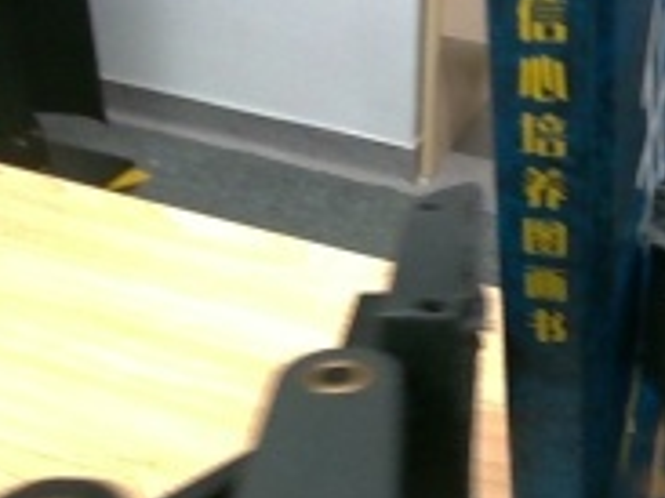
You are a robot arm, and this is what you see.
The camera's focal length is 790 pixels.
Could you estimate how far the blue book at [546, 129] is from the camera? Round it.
About 7 centimetres.
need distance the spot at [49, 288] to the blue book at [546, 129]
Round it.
Somewhere around 42 centimetres.
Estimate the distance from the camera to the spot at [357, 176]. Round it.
The depth is 169 centimetres.
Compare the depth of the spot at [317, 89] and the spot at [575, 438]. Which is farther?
I think the spot at [317, 89].
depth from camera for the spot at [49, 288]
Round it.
Estimated at 46 centimetres.
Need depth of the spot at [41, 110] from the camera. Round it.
Around 165 centimetres.
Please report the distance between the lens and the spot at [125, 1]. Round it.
Around 175 centimetres.
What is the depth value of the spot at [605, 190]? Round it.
The depth is 7 centimetres.
